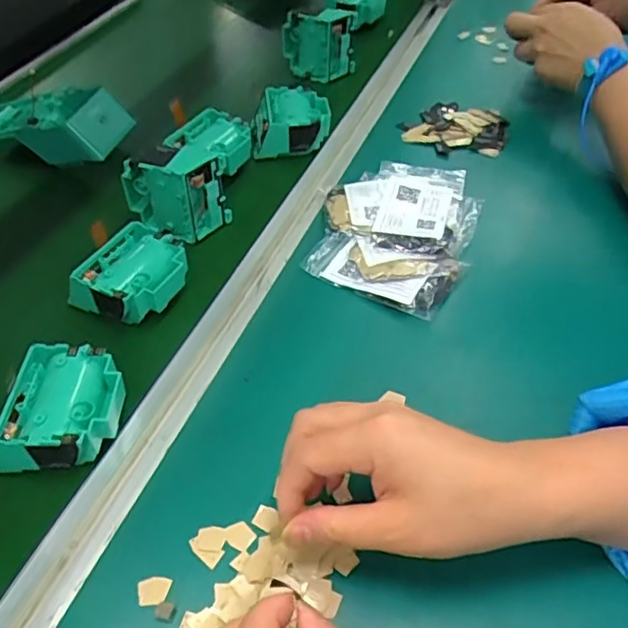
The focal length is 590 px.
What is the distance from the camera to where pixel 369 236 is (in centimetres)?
51.0

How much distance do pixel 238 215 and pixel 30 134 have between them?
0.21m

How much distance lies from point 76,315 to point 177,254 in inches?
3.67

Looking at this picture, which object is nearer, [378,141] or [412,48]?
[378,141]

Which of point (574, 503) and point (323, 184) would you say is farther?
point (323, 184)

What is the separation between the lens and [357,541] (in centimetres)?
29.4

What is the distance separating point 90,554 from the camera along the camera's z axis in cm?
33.4

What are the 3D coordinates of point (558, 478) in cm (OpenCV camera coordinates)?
(12.2, 8.2, 29.6)

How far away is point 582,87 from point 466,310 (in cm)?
27.9

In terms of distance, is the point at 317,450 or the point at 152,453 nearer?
the point at 317,450

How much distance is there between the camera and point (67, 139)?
55.7cm

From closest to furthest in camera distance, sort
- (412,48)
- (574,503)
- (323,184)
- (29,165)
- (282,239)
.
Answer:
(574,503) → (282,239) → (323,184) → (29,165) → (412,48)

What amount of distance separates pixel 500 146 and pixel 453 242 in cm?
18.0

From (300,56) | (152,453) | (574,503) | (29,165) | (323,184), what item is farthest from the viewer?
(300,56)

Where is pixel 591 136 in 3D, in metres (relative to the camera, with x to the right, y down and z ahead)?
(0.288, -0.184, 0.613)

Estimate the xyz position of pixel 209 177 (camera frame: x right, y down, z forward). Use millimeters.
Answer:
(-87, -114, 492)

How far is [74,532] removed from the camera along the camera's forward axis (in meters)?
0.34

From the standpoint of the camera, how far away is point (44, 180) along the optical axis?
2.079ft

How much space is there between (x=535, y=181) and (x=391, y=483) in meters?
0.42

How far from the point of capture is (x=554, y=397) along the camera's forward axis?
0.47m

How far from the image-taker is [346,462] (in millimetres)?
292

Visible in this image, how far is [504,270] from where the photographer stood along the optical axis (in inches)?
20.58

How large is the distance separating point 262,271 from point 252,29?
51.4cm
